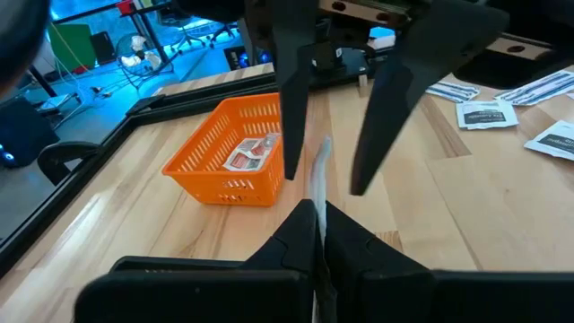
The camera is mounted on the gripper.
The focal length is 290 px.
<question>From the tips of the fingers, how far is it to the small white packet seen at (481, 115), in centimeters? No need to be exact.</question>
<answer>Roughly 31cm</answer>
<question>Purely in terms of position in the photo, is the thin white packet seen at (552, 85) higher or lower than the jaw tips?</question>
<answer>Higher</answer>
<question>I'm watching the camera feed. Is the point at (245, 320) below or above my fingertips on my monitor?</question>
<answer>Below</answer>
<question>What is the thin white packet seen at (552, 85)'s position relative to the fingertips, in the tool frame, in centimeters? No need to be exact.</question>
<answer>Right: 30cm / up: 3cm / forward: 25cm</answer>
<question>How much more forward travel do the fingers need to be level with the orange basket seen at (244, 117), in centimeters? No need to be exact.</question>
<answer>Roughly 30cm</answer>
